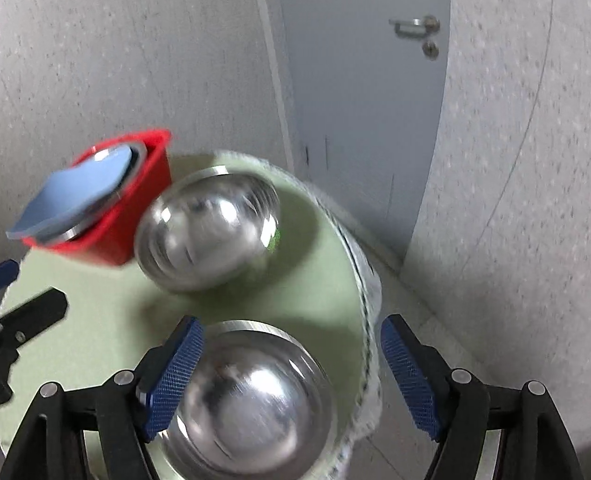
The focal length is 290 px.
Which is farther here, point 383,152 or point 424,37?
point 383,152

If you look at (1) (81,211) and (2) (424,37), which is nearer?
(1) (81,211)

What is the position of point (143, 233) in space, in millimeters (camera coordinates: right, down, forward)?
(-142, -7, 244)

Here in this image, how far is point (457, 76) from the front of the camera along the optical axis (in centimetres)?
54.1

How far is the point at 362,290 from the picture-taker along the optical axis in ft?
0.85

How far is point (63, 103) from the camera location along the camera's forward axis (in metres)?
0.81

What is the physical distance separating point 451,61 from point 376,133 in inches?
19.96

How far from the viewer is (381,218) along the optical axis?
51.36 inches

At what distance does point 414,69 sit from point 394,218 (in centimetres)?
66.8

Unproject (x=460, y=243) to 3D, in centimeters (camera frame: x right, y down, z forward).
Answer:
(54.5, 1.2, 84.5)

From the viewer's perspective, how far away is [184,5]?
0.85m

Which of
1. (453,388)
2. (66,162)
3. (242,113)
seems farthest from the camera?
(242,113)

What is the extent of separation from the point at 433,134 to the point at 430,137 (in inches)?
0.72

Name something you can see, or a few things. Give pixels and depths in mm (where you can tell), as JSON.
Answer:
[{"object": "green table", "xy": [324, 263], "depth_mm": 282}, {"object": "red bin", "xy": [139, 209]}, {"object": "blue plate", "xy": [77, 198]}]

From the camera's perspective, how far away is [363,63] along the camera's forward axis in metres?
0.86

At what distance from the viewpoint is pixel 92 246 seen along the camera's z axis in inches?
9.90

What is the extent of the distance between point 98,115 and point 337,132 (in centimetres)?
109.6

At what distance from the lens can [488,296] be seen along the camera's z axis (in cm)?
80.8
